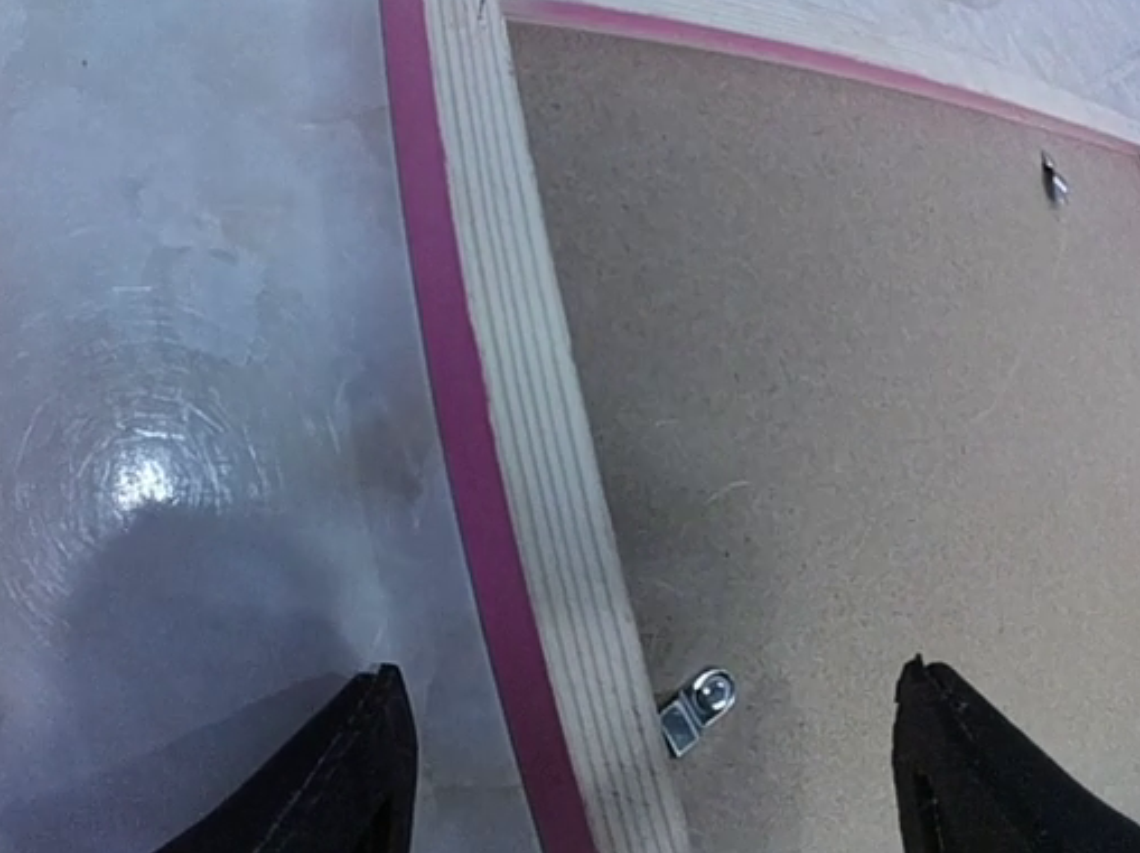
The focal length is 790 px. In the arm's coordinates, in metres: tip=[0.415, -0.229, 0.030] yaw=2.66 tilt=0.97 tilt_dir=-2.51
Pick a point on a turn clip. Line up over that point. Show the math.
Turn clip: at (697, 706)
Spot straight below the gripper: (628, 709)
Offset right in the picture ≈ 0.019 m
Offset up in the picture ≈ -0.001 m
Picture right, in the arm's axes = (cos(yaw), sin(yaw)) = (cos(2.66), sin(2.66)) = (-0.886, 0.463)
Picture up, in the arm's axes = (-sin(yaw), cos(yaw)) = (-0.463, -0.886)
Move = offset right · picture right + offset up · picture up = 0.019 · (-0.886, 0.463) + (-0.001) · (-0.463, -0.886) = (-0.016, 0.010) m
Goal = tip + move = (0.415, -0.229) + (-0.016, 0.010) = (0.399, -0.219) m
Length of the move = √((-0.016)² + 0.010²) = 0.019 m
Lined up before moving (within 0.02 m)? 0.019 < 0.02, so yes
